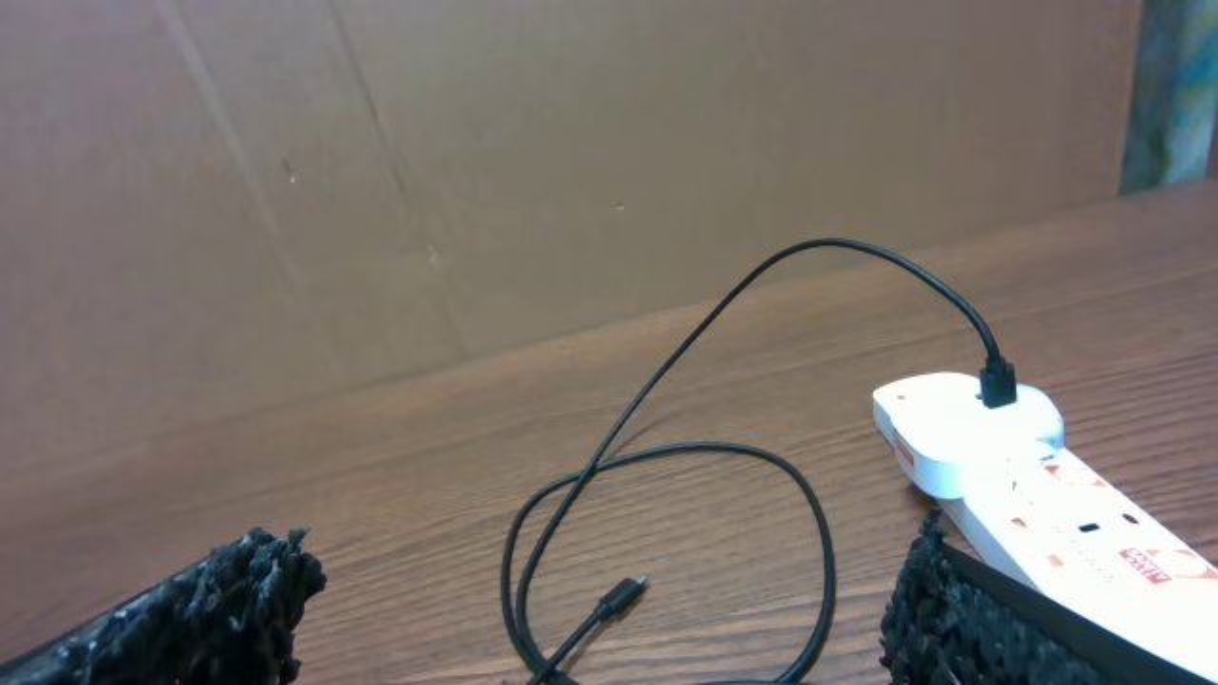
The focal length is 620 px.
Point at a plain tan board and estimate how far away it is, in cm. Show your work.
Pixel: (640, 139)
Edge pixels: (406, 176), (1118, 176)
Span in the image = 1118 − 406 = 712 px
Real span ≈ 68.2 cm
Distance = focal length × real span ÷ span in the image = 620 × 68.2 ÷ 712 = 59.4 cm
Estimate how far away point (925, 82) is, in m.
0.551
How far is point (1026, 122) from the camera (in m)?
0.566
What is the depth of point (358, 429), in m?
0.578
